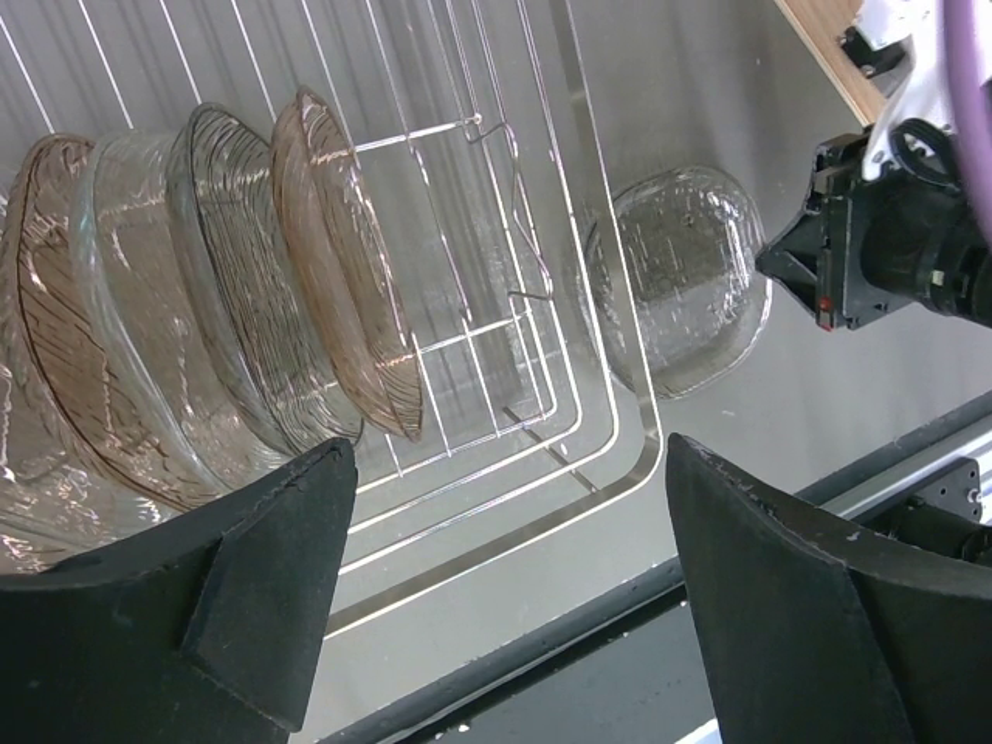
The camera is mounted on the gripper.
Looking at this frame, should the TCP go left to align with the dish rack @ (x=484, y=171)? yes
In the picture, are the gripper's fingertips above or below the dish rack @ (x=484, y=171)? In the picture, the gripper's fingertips are below the dish rack @ (x=484, y=171).
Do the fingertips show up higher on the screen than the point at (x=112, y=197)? No.
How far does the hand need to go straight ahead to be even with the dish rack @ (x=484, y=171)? Around 9.3 inches to go.
